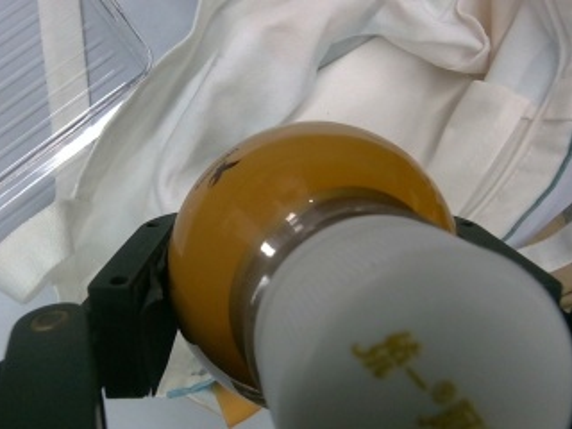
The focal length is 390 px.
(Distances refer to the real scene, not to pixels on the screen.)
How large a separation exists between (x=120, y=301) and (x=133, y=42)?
21.5 cm

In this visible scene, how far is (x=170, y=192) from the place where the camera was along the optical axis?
0.195 m

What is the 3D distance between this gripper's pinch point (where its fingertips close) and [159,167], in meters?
0.112

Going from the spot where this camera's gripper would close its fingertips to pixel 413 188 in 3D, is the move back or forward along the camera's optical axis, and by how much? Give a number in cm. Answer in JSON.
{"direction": "back", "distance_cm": 1.8}

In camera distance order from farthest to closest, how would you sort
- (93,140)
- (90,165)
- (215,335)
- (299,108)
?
(299,108) → (93,140) → (90,165) → (215,335)

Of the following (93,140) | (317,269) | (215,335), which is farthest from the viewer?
(93,140)

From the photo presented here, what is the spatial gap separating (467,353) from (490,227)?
0.202 m

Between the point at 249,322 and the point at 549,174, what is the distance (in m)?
0.222

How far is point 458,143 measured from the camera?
259mm

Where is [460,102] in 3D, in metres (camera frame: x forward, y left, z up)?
(0.268, -0.118, 0.076)

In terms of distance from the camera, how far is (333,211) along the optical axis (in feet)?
0.265

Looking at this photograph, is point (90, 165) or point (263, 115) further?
point (263, 115)

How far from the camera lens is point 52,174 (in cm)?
23.7

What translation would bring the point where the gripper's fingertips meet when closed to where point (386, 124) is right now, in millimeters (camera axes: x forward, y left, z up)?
(173, -69, 73)

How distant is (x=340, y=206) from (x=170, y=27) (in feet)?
0.722

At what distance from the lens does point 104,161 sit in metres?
0.192

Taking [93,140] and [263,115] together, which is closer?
[263,115]

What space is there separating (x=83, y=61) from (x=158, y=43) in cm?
4.7

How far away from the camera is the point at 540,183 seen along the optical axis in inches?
8.93

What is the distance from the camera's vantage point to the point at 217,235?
0.085m

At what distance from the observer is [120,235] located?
235 millimetres

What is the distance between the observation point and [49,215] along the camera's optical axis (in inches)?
6.26

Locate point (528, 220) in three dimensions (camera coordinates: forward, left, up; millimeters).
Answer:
(321, -196, -5)

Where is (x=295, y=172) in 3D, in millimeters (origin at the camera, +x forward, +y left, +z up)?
(85, -2, 9)

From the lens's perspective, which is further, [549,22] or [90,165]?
[549,22]

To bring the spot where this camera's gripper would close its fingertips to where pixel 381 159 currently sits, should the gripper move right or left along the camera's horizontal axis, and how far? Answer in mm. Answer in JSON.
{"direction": "right", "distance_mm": 18}

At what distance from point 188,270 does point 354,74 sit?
0.231 meters
